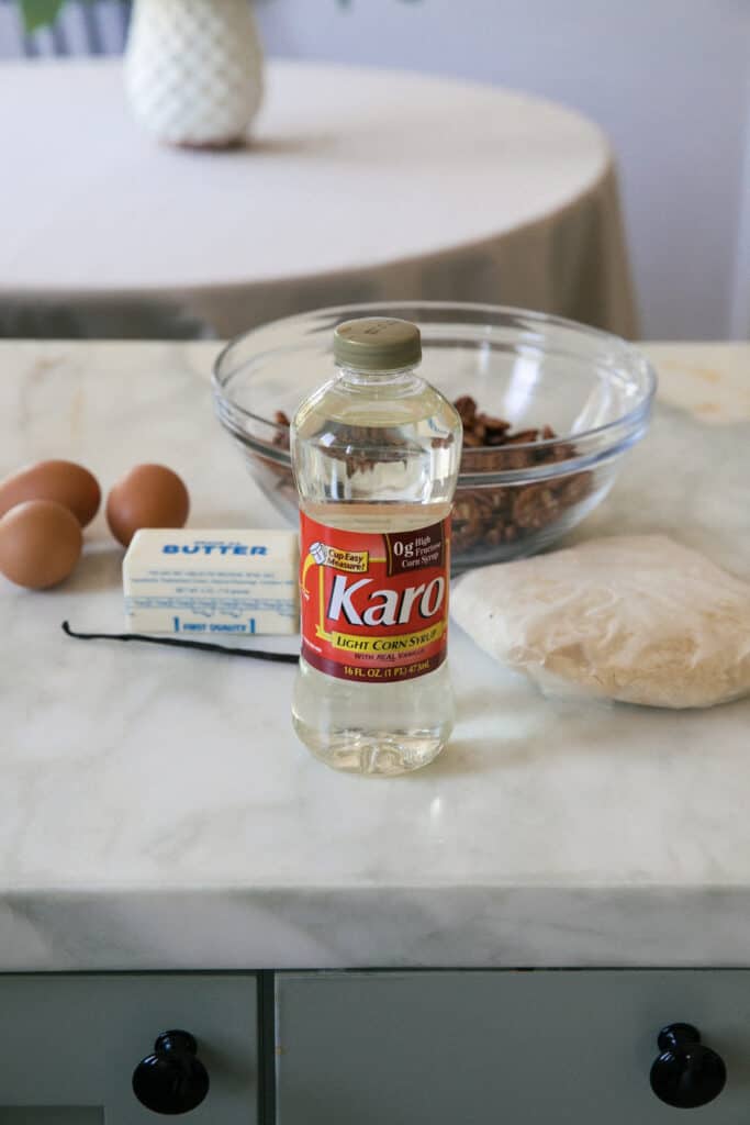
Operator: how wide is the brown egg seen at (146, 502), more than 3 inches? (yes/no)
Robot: no
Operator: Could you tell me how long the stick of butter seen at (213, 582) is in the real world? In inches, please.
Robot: 3.2
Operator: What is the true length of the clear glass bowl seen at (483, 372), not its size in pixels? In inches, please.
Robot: 9.4
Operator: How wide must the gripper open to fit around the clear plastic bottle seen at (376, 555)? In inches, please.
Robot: 2.4
